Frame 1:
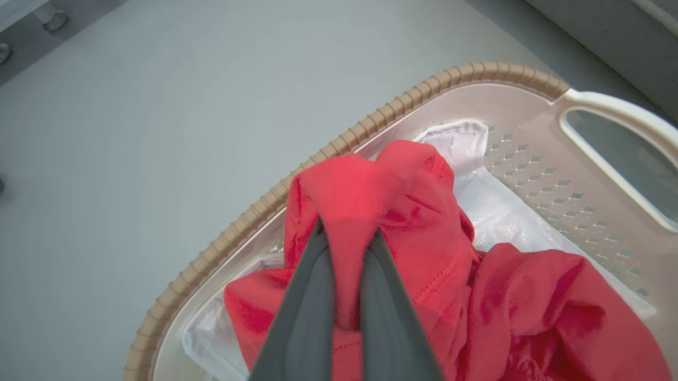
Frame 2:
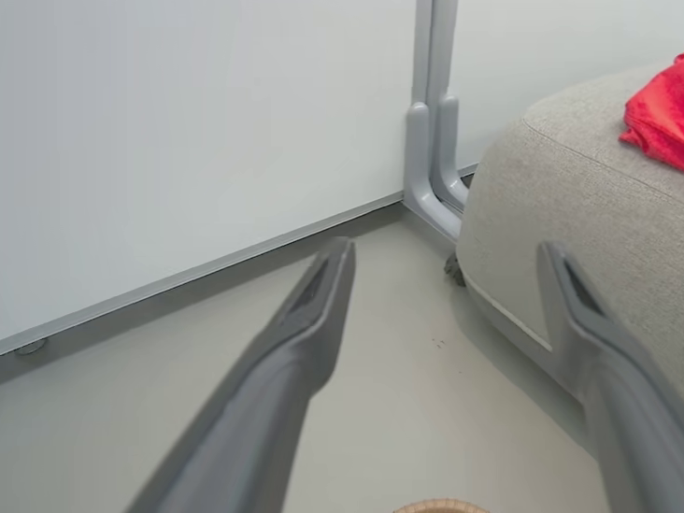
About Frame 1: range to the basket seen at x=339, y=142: 0.143 metres.
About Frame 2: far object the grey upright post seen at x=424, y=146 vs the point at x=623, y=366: The grey upright post seen at x=424, y=146.
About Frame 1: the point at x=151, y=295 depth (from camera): 0.264 metres.
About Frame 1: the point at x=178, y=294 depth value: 0.125 metres.
